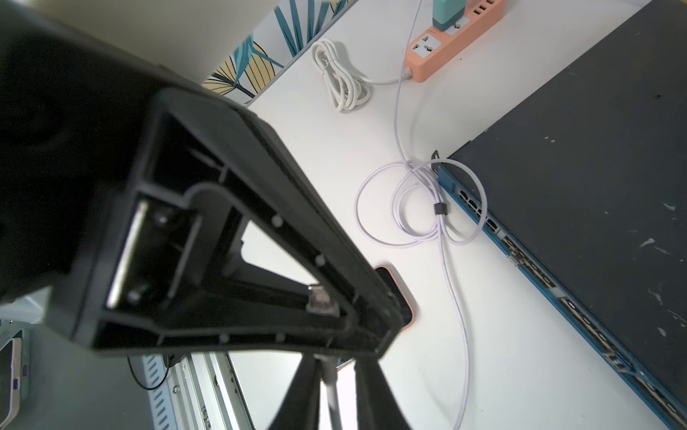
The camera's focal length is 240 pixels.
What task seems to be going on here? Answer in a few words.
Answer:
Possibly handling cables on a table
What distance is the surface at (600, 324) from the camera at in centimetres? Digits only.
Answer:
19.9
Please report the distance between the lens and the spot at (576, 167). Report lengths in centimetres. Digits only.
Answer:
23.9
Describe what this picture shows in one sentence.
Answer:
A black gripper reaches over a white table holding coiled pale cables, an orange power strip with a teal plug in it, and a large dark, scuffed flat object with a blue edge.
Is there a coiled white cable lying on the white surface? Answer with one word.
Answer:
Yes
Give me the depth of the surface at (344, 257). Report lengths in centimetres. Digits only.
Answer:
6.5
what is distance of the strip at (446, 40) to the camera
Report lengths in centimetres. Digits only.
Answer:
36.0
